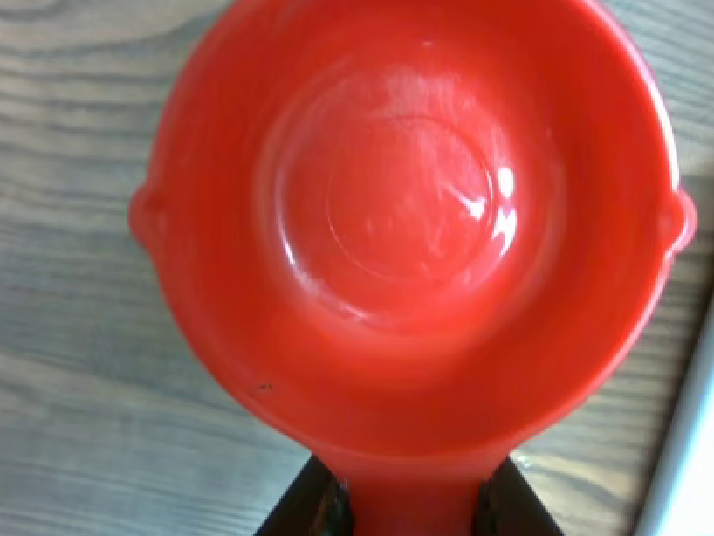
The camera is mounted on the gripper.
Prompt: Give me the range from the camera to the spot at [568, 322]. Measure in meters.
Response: 0.084

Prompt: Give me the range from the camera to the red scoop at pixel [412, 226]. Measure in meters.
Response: 0.093

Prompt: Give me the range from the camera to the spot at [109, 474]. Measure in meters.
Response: 0.193

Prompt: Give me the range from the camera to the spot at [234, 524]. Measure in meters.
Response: 0.197

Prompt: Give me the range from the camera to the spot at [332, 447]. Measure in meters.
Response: 0.077

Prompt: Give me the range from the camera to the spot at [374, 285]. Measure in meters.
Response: 0.094

